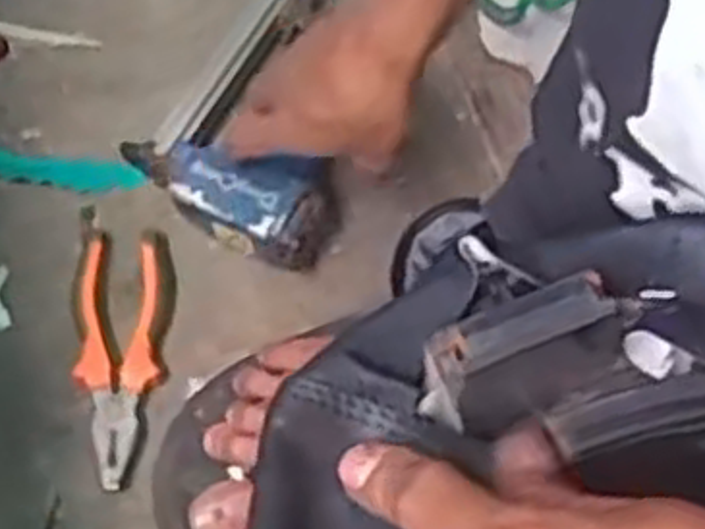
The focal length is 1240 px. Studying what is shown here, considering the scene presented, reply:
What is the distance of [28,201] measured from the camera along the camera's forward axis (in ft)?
2.530

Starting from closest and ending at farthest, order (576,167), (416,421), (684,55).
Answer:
(684,55) < (416,421) < (576,167)

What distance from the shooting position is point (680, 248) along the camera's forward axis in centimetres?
38.5

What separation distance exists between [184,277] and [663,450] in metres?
0.440

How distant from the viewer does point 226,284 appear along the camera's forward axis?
768 millimetres

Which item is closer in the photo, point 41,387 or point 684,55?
point 684,55

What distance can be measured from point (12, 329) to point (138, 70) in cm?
20.2

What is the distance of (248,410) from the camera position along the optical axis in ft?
2.263

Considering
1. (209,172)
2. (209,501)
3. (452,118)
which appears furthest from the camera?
(452,118)

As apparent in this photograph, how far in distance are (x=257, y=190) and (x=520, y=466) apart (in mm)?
421

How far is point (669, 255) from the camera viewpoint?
1.266 ft

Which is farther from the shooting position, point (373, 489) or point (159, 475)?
point (159, 475)

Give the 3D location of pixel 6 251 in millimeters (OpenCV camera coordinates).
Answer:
(-214, -8, 759)

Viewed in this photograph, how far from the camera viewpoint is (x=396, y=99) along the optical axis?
0.613m

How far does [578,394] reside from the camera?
1.212 feet

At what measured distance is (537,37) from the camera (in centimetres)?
86.1

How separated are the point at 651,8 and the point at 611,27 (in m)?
0.040

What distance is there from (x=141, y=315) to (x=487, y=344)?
0.419 meters

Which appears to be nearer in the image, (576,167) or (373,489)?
(373,489)

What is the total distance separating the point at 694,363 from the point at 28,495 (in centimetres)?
43.6

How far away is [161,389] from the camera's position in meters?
0.736

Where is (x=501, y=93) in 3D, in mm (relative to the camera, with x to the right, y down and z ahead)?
(101, -116, 846)

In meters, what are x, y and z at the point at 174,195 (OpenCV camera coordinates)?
(-0.110, -0.043, 0.764)
